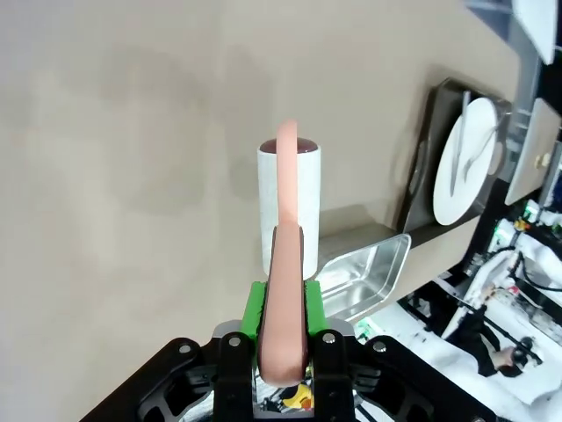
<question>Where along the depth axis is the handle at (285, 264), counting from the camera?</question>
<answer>15.1 centimeters</answer>
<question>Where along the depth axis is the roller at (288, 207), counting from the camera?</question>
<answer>18.7 centimeters</answer>
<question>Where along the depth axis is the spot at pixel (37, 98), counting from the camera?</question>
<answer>16.7 centimeters</answer>
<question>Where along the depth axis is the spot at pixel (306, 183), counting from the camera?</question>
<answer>19.8 centimeters</answer>
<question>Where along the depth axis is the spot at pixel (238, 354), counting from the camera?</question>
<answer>9.7 centimeters</answer>
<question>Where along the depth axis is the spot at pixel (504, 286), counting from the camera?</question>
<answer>223.1 centimeters</answer>
